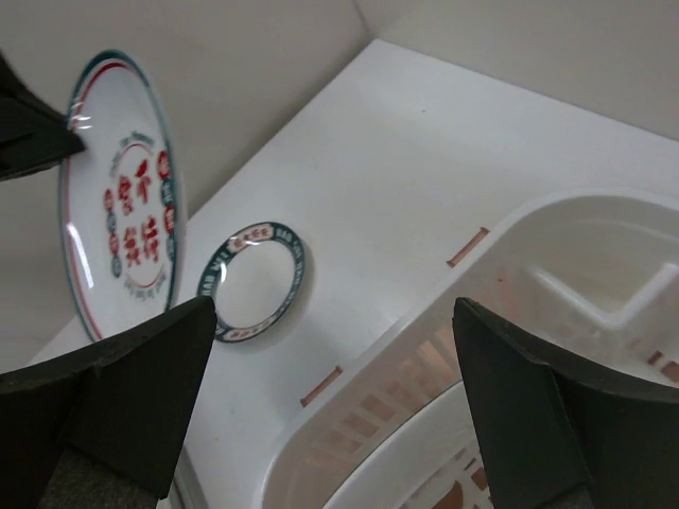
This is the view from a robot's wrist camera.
- The surface at 120,35 — depth, in m? Round it.
- Around 0.61 m.
- What's the depth to the surface at 371,73, in m? Round it.
- Around 0.77 m.
- I'd like to know the distance between the surface at 518,191 and the surface at 85,486. Report lengths in m. Round it.
- Around 0.53 m.
- what is distance of the surface at 85,486 to the camera
Report lengths in m. Round it.
- Around 0.08 m.
